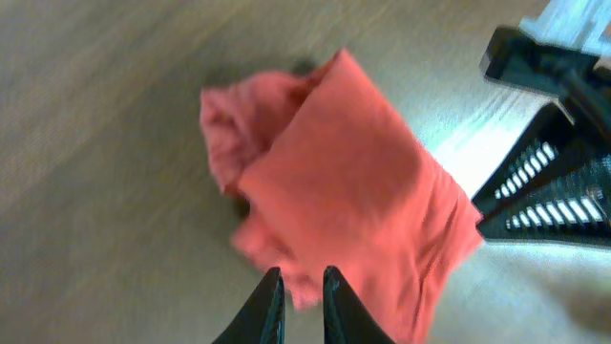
The scene depth at pixel (x=73, y=140) is 26.2 centimeters.
Pixel (x=521, y=293) has a depth from the camera of 34.4 centimeters.
The actual distance between pixel (x=380, y=317) and pixel (x=440, y=189) is close to 12.8 centimeters.
Measured from the camera, the closer of pixel (x=443, y=79) and pixel (x=197, y=17) is pixel (x=197, y=17).
Of pixel (x=380, y=317) and pixel (x=588, y=150), nearest the camera position is pixel (x=588, y=150).
The scene depth at pixel (x=440, y=189) is 29.1 centimeters.
